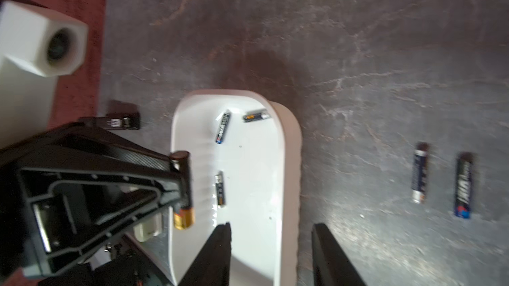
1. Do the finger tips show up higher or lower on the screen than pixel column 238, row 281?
higher
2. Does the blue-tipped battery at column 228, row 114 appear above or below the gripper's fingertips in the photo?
above
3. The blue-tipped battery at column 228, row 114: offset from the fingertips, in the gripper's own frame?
5.7 cm left; 5.8 cm down; 21.5 cm forward
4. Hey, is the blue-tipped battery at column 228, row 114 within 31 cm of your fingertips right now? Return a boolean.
true
